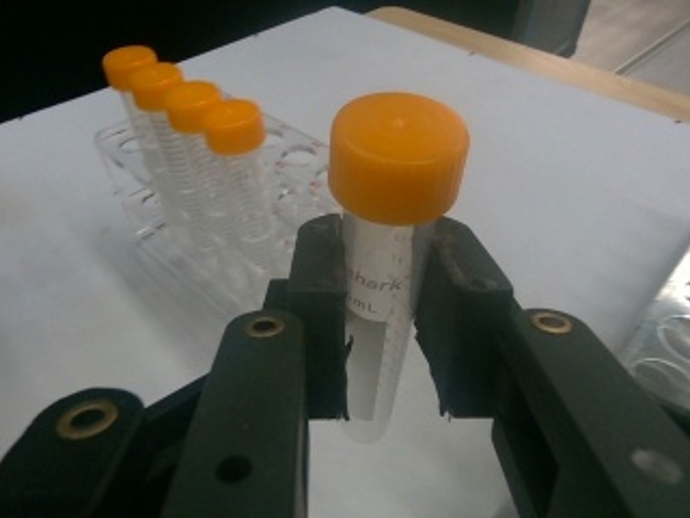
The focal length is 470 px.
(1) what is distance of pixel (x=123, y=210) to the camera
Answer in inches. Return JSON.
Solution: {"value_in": 12.2}
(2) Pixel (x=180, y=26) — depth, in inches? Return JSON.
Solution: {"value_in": 29.9}
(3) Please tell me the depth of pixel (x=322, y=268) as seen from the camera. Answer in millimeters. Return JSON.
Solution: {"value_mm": 75}
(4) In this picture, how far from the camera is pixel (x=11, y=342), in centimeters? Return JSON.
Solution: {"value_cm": 24.2}
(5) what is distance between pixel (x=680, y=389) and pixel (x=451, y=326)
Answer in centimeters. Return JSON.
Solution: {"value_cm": 10.2}
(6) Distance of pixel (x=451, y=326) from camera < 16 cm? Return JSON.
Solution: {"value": true}
